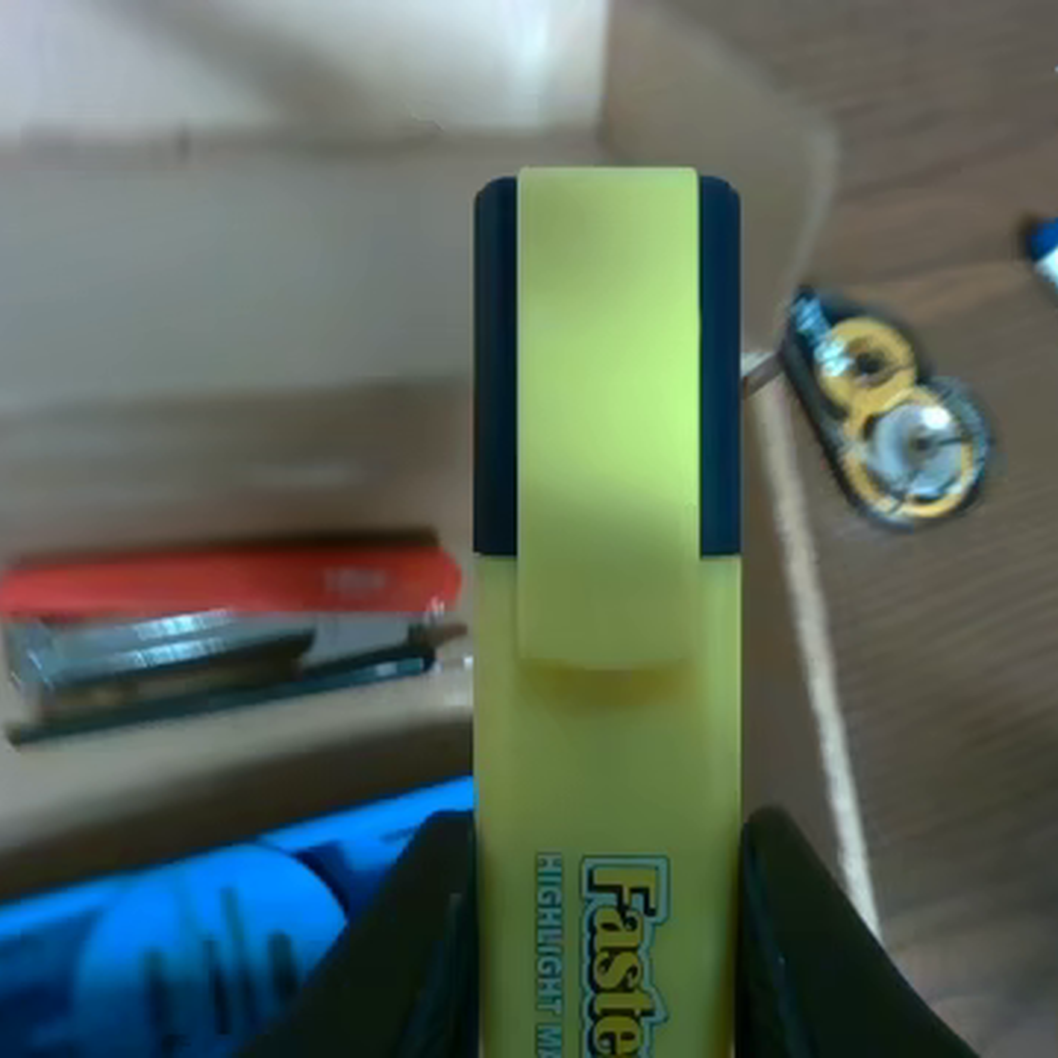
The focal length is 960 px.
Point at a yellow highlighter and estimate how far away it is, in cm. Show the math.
Pixel: (606, 245)
Edges: (477, 612), (739, 612)
Span in pixels = 739 - 477 = 262 px
Real span ≈ 2.2 cm
Depth = focal length * real span / span in pixels = 960 * 2.2 / 262 = 8.1 cm
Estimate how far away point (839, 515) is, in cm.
27.4
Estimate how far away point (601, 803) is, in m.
0.082
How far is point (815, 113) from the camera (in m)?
0.305
